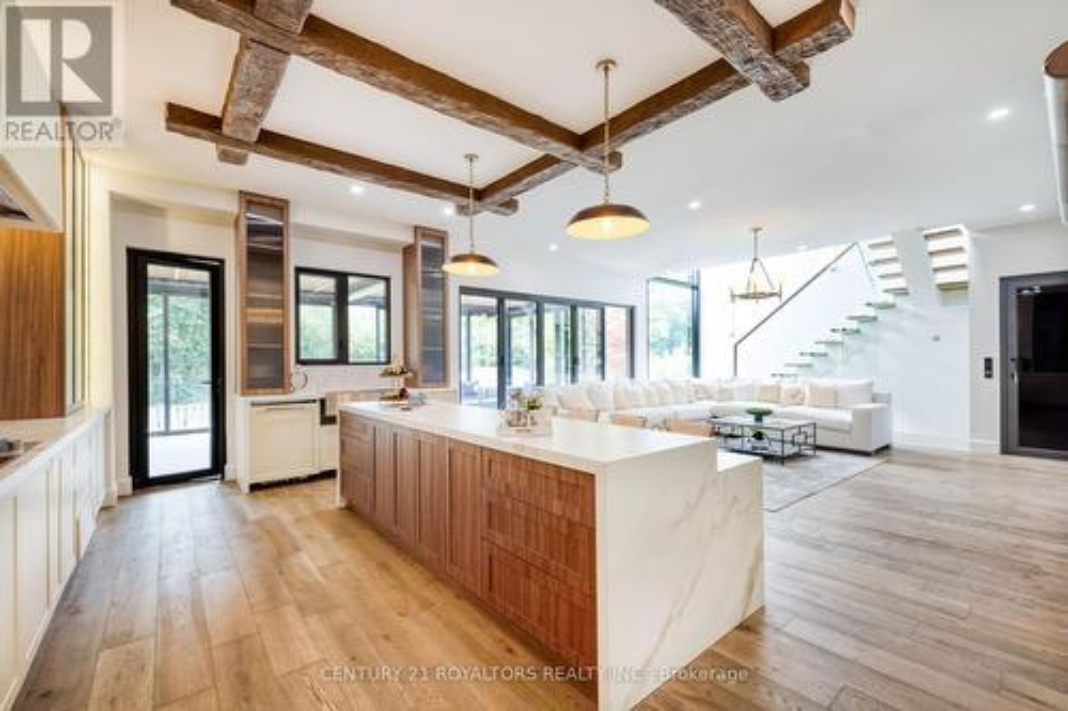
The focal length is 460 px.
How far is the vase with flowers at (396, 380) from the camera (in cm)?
401.2
